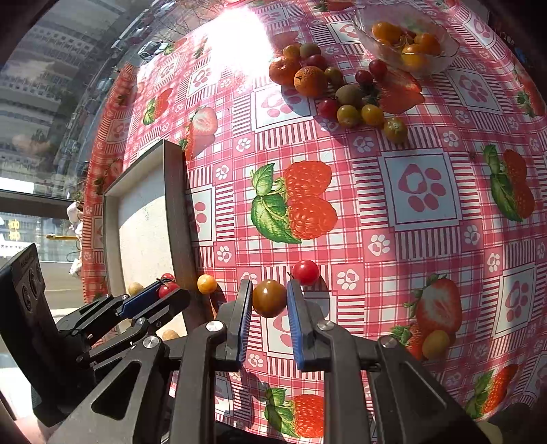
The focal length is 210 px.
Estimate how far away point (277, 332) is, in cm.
19.1
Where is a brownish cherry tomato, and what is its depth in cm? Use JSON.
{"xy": [269, 298], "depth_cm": 11.2}
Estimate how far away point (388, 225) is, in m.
0.155
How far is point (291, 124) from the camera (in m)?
0.197
